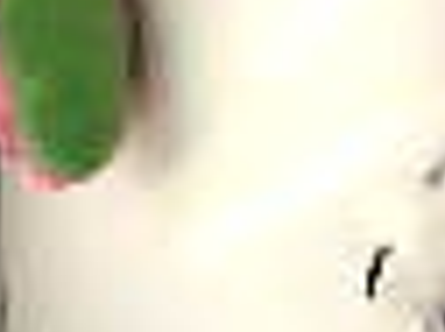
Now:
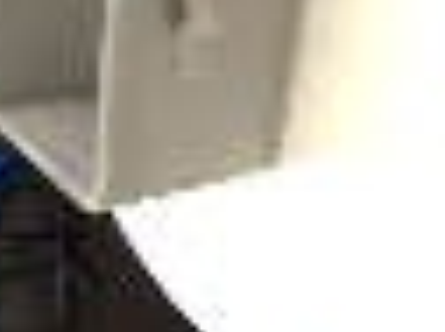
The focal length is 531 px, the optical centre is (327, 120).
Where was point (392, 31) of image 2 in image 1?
[53, 271]
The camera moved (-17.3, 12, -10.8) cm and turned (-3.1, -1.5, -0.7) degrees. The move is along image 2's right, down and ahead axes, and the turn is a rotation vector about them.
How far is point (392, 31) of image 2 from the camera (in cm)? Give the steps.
Same point in image 1: (53, 271)
Lens distortion: too large to triangulate
Depth by eye ≈ 35.6 cm
